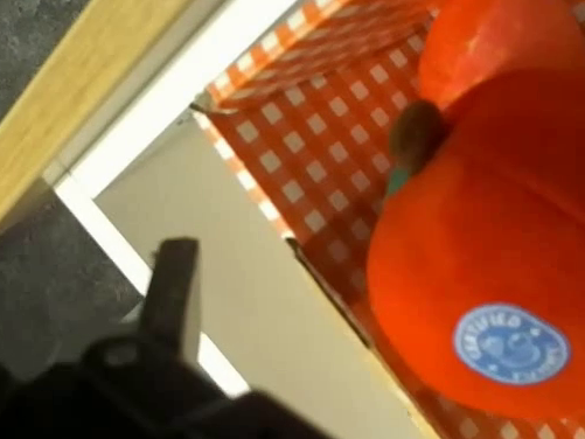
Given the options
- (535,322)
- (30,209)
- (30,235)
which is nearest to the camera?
(535,322)

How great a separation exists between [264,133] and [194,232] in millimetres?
71

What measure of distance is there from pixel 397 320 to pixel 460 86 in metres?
0.071

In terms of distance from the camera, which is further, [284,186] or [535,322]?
[284,186]

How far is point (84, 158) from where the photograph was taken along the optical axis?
0.274m

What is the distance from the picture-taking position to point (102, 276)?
1827mm

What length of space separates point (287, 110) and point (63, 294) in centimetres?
177.9

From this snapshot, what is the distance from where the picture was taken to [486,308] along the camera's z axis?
0.570 ft

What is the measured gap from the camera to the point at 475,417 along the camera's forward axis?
236 millimetres

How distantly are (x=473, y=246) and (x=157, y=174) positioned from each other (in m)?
0.155

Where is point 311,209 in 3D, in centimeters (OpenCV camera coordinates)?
(0.5, -0.3, 24.2)

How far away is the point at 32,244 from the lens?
74.87 inches

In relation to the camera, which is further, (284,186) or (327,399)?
(327,399)

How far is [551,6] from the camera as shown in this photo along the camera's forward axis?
22.7cm

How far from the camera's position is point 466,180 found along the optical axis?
17.6 cm

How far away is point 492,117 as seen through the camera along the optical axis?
18.2 cm

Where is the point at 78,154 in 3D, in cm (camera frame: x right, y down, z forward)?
(-6.6, -2.0, 26.3)

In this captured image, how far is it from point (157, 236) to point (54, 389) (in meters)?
0.178

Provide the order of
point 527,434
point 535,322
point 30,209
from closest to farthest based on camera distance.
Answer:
point 535,322 < point 527,434 < point 30,209

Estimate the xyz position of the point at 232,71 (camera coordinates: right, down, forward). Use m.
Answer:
(-0.016, -0.039, 0.220)

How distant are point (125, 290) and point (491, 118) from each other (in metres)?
1.678

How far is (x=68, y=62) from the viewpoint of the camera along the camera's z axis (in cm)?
20.9

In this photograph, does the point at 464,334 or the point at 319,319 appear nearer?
the point at 464,334
